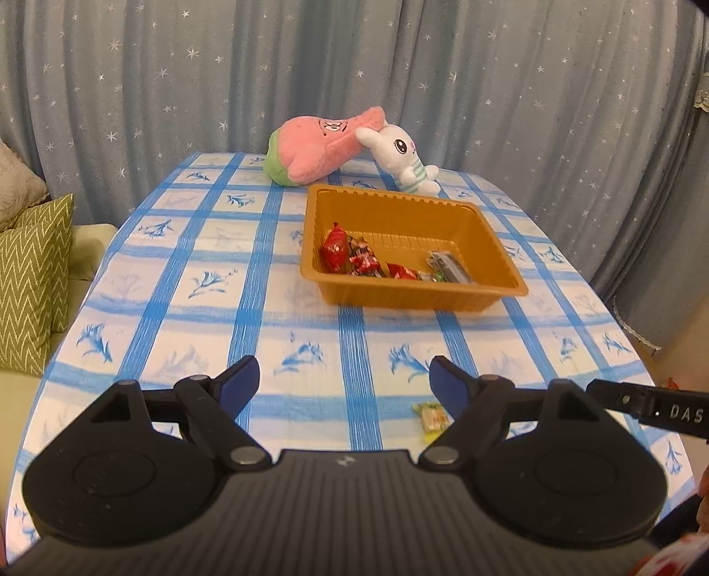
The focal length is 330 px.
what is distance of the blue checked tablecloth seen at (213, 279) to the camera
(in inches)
15.6 in
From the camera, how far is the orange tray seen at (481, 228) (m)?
0.463 m
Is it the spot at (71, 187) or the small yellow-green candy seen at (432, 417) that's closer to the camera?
the small yellow-green candy seen at (432, 417)
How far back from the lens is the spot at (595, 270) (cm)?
106.9 cm
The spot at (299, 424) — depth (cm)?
26.9 cm
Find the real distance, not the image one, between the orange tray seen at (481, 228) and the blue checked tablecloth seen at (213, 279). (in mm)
385 mm
